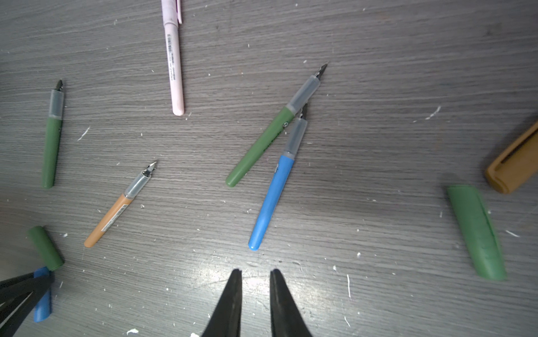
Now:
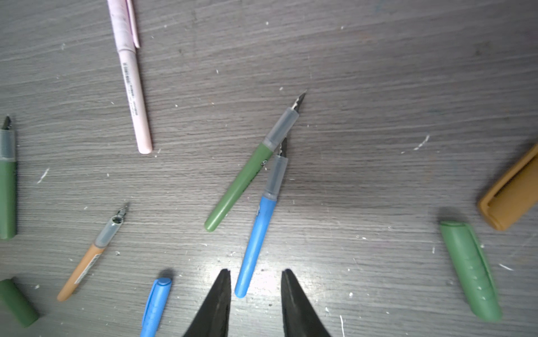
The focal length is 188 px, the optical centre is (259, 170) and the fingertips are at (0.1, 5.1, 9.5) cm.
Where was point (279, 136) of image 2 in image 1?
[300, 101]
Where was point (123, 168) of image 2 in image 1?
[156, 129]
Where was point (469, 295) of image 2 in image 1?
[474, 255]
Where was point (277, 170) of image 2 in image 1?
[297, 131]
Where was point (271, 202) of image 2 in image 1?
[289, 160]
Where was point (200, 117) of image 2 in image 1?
[229, 85]
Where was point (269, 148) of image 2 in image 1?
[291, 112]
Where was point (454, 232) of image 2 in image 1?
[461, 194]
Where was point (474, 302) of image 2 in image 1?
[479, 262]
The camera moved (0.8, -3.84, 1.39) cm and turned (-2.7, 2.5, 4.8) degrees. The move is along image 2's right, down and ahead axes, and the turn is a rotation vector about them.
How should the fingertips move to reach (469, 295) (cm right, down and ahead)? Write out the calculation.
In image 1: (474, 255)
Lens distortion: small
With the camera's turn undone = (474, 255) rotated by (2.7, -2.5, -4.8) degrees = (458, 224)
Parallax in y = 224 - 295 = -71 px
Pixels from centre = 224 - 170 = 54 px
Depth = (focal length · move down - pixels from centre · move ahead) / parallax = (188 · (-3.84) - 54 · 1.39) / (-71) = (-721.92 - 75.06) / (-71) = -796.98 / (-71) = 11.2 cm
Right of the camera ≈ 12.6 cm
Down from the camera ≈ 6.9 cm
From the fingertips = (right, down, depth) - fingertips = (12.6, 6.9, 11.2) - (0.1, 5.1, 9.5) = (12.5, 1.8, 1.7) cm
Would closing now pinch that exact spot? no
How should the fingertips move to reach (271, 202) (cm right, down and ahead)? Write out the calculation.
In image 1: (289, 160)
Lens distortion: small
With the camera's turn undone = (289, 160) rotated by (2.7, -2.5, -4.8) degrees = (279, 149)
Parallax in y = 149 - 202 = -53 px
Pixels from centre = 149 - 170 = -21 px
Depth = (focal length · move down - pixels from centre · move ahead) / parallax = (188 · (-3.84) - (-21) · 1.39) / (-53) = (-721.92 - (-29.19)) / (-53) = -692.73 / (-53) = 13.1 cm
Right of the camera = (x - centre x) · depth / focal length = (271 - 259) · 13.1 / 188 = 0.8 cm
Down from the camera = (y - centre y) · depth / focal length = (202 - 170) · 13.1 / 188 = 2.2 cm
From the fingertips = (right, down, depth) - fingertips = (0.8, 2.2, 13.1) - (0.1, 5.1, 9.5) = (0.7, -2.9, 3.6) cm
Would closing now pinch that exact spot? no
